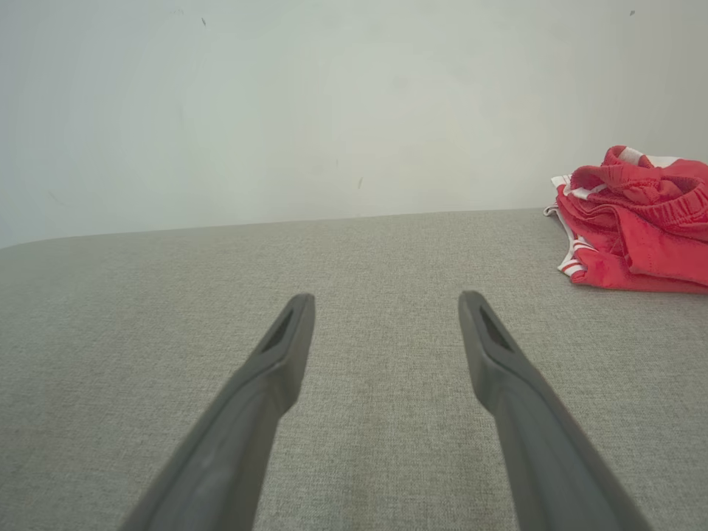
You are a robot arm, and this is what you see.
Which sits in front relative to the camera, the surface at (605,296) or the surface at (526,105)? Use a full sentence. Comparing the surface at (605,296) with the surface at (526,105), the nearer to the camera is the surface at (605,296).
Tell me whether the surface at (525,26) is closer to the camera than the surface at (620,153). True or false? false
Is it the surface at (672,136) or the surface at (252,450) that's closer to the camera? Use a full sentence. Out of the surface at (672,136) and the surface at (252,450), closest to the camera is the surface at (252,450).
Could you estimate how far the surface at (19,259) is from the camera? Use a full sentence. The range from the camera to the surface at (19,259) is 454 mm.
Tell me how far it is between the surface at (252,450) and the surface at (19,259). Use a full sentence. Between the surface at (252,450) and the surface at (19,259), the distance is 533 mm.
